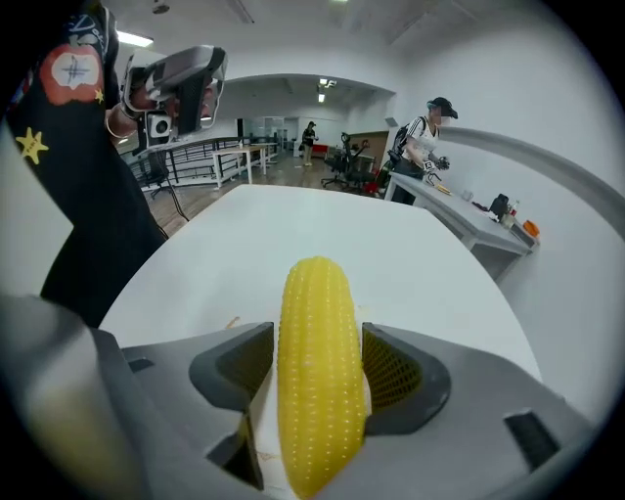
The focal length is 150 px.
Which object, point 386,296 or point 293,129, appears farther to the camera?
point 293,129

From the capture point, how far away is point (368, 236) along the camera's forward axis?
26.1 cm

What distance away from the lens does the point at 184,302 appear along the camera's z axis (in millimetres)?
133

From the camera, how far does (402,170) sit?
3.954ft

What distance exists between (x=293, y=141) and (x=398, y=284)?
705.6cm

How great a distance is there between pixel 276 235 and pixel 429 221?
409mm

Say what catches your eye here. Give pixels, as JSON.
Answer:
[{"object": "corn cob", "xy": [318, 382]}]

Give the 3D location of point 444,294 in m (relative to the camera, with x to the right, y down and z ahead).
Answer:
(0.193, 0.065, 0.169)

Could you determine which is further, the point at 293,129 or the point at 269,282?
the point at 293,129

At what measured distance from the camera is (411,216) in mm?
356

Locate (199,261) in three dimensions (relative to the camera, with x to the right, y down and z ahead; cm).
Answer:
(-16.0, 1.7, 18.0)

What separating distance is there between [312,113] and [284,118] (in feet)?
3.884

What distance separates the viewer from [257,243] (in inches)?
8.71

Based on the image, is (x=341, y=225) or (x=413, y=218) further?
(x=413, y=218)

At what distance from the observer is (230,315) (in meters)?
0.133

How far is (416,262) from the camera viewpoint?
0.712 ft

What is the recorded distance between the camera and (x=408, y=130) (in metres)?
0.997

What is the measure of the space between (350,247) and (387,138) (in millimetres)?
3604
